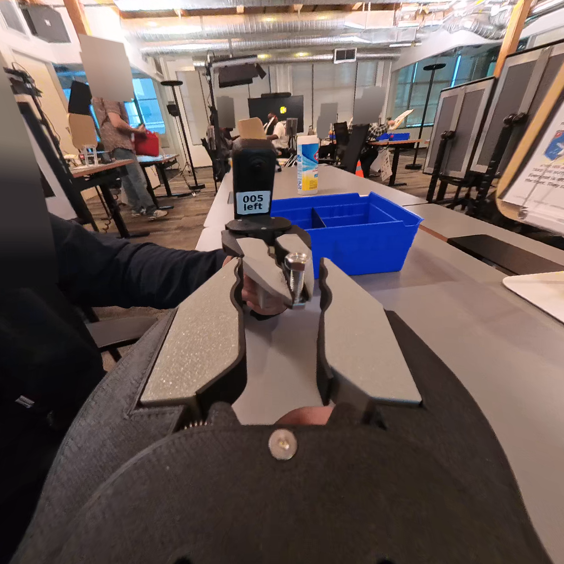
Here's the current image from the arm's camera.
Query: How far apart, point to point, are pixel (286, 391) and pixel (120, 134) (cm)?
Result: 381.1 cm
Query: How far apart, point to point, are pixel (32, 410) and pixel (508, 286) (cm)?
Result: 65.5 cm
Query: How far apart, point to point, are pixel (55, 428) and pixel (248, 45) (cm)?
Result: 681.6 cm
